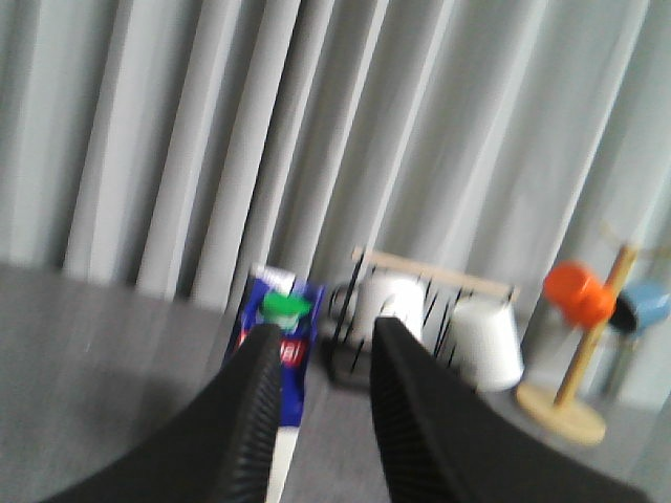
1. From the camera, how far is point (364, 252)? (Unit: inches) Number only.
27.5
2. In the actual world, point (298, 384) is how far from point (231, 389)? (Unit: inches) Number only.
12.1
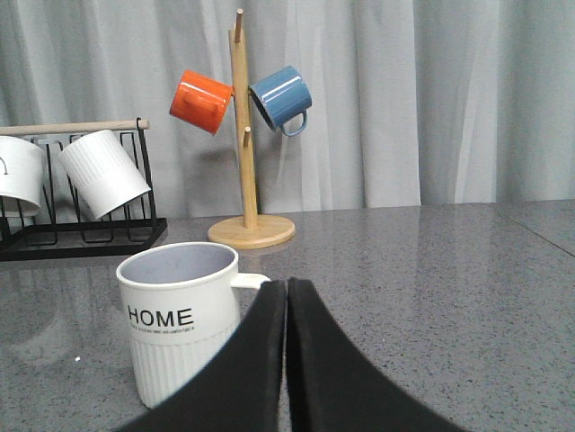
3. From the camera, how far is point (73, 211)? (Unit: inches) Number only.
29.3
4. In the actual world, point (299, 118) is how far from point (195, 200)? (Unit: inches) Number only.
9.5
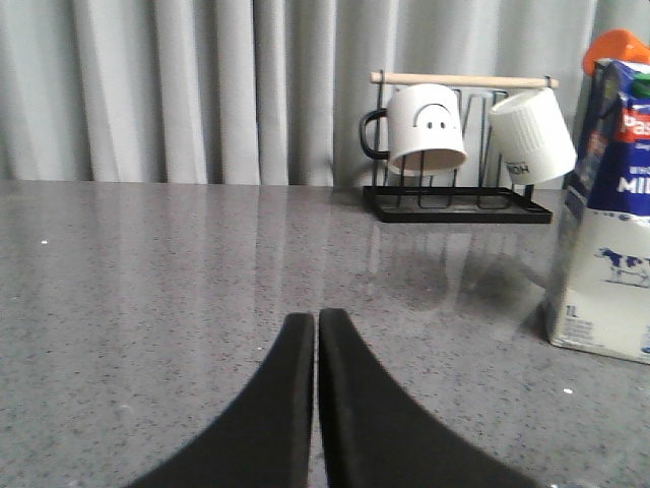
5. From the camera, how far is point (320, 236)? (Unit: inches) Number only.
22.7
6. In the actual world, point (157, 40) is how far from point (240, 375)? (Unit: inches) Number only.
21.8
